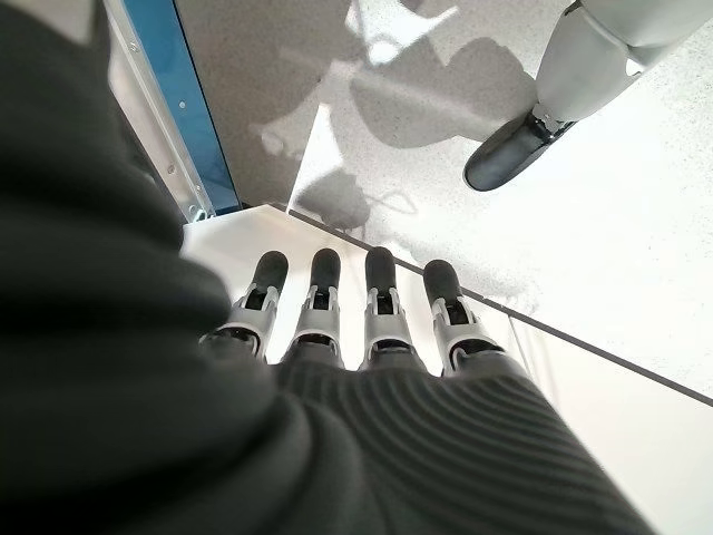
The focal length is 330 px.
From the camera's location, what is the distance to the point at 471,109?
0.454 m

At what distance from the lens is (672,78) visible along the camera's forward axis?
375mm

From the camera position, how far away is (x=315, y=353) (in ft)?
0.289

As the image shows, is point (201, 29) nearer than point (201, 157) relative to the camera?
No

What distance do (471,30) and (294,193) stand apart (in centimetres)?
34.8

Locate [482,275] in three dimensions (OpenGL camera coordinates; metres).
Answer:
(0.249, -0.009, -0.530)

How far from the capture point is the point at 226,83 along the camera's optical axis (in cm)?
57.2

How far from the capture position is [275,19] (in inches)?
19.72

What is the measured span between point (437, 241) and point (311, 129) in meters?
0.277

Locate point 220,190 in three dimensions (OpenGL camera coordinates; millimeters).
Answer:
(-130, 96, -396)

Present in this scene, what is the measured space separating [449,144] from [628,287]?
32.5 centimetres

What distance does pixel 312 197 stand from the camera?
1.948 ft

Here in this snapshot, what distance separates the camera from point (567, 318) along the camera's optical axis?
50.5 centimetres

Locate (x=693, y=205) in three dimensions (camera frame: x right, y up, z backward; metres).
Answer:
(0.467, 0.082, -0.407)

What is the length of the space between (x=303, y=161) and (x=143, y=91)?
32.3cm

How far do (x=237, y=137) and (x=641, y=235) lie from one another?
2.103 feet

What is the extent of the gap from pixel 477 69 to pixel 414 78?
8.1 cm

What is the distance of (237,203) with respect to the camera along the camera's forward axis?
1.426 ft

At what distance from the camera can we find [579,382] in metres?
0.394

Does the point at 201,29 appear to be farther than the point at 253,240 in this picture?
Yes
